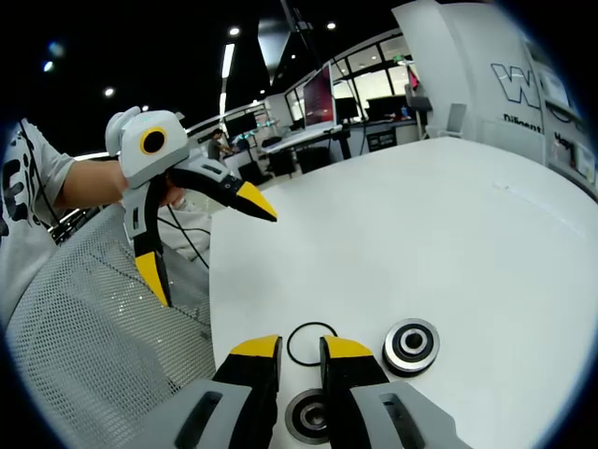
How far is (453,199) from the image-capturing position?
0.863ft

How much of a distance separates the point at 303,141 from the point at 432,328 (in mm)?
636

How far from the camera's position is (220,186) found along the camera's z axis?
17.7 cm

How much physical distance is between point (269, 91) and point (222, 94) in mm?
1287

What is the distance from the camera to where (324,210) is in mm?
345

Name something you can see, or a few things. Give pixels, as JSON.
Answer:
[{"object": "ring", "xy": [307, 324]}]

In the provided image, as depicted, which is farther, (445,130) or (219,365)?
(445,130)

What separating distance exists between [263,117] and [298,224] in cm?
508.7

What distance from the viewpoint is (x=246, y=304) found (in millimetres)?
207

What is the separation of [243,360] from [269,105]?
5414 millimetres

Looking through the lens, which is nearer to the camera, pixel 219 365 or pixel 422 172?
pixel 219 365

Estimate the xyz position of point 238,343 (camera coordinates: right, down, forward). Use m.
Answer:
(-0.060, 0.102, 0.164)

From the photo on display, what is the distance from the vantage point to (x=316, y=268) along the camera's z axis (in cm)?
22.7

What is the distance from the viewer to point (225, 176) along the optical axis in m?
0.184

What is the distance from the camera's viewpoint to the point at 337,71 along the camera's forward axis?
10.137ft

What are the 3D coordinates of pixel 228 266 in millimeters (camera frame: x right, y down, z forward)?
(-110, 44, 282)

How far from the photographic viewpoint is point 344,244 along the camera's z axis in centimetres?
25.1

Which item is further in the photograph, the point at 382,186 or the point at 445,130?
the point at 445,130
